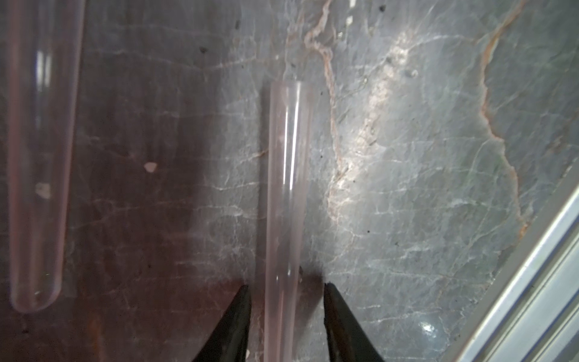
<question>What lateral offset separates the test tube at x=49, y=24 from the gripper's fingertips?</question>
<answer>81 millimeters left.</answer>
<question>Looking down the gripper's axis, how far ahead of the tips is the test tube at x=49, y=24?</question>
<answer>22 millimeters.</answer>
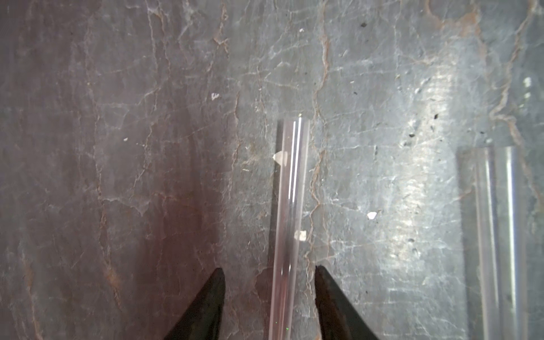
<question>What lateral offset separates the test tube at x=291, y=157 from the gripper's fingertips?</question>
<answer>13 millimeters right.</answer>
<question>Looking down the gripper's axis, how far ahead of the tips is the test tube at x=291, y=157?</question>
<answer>50 millimeters.</answer>
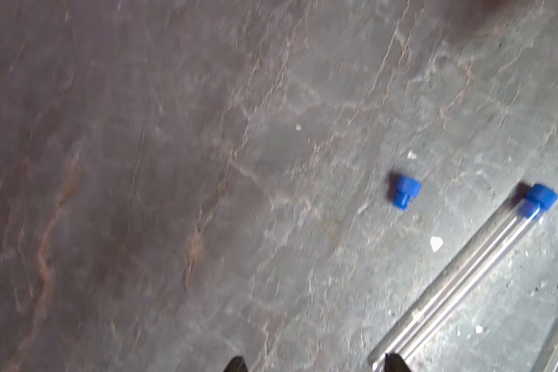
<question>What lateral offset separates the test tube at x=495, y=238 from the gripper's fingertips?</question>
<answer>123 millimeters right.</answer>
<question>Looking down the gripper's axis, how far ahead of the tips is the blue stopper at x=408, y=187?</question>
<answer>124 millimeters.</answer>
